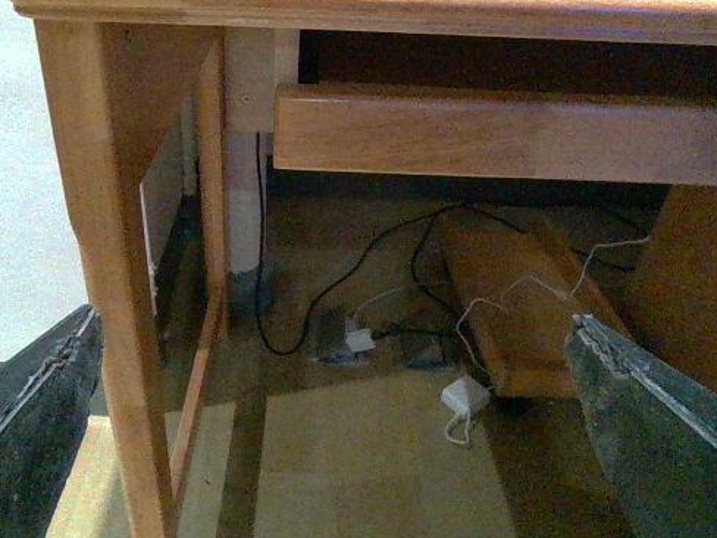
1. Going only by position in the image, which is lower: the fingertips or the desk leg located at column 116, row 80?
the fingertips
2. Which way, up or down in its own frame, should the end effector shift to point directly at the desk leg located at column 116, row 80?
down
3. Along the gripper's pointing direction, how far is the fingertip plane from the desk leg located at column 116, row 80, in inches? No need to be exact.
11 inches
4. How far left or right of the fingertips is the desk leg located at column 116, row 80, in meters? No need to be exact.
0.11 meters left
